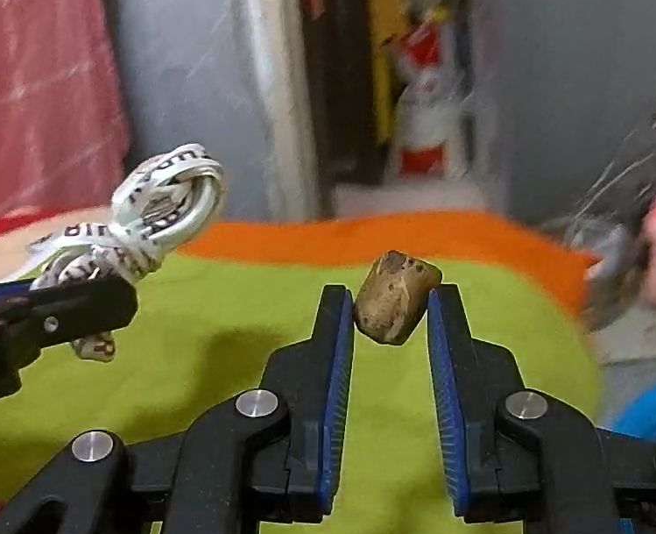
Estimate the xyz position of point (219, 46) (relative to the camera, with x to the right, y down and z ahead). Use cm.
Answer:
(-15.9, -30.5, 70.5)

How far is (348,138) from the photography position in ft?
5.205

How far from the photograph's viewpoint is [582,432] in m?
0.070

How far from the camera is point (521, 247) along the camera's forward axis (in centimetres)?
33.0

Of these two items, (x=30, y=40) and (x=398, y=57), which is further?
(x=398, y=57)

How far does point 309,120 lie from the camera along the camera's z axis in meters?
0.801

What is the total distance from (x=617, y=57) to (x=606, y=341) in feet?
1.878

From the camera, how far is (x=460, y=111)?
1.570 metres

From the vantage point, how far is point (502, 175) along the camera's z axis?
1151 mm

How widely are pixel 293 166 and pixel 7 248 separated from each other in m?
0.485

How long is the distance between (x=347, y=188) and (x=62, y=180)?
1.136 meters

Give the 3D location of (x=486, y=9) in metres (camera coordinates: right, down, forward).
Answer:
(0.360, -0.582, 1.091)

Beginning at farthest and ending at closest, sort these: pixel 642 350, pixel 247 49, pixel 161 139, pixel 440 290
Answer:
1. pixel 642 350
2. pixel 161 139
3. pixel 247 49
4. pixel 440 290

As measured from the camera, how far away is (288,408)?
3.26 inches

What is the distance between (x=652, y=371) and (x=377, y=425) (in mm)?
843

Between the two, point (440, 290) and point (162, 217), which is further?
point (162, 217)

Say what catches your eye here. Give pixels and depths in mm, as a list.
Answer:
- small crumpled brown scrap (394, 298): 123 mm

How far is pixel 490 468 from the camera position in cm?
7.0
